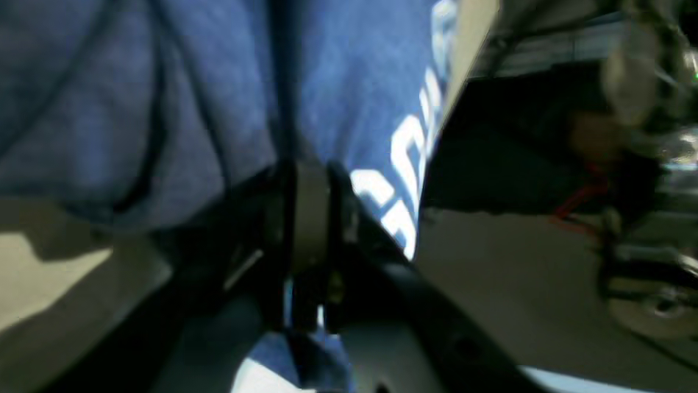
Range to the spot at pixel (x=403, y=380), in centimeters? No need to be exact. approx. 7 cm
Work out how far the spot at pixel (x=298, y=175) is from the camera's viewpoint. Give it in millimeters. approx. 99 mm
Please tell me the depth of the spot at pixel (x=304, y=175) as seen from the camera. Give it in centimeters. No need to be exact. approx. 10 cm
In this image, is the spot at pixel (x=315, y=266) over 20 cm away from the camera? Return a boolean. false
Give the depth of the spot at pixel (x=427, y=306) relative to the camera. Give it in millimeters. approx. 71 mm
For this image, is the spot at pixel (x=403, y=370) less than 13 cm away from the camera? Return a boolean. true
